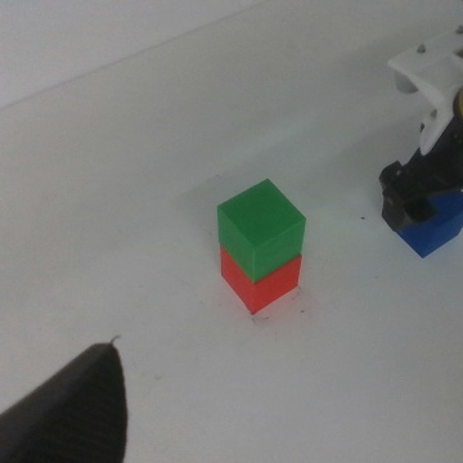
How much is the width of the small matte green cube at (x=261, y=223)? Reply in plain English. About 6.6 cm.
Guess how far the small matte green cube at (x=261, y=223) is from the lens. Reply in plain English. Around 44.4 cm.
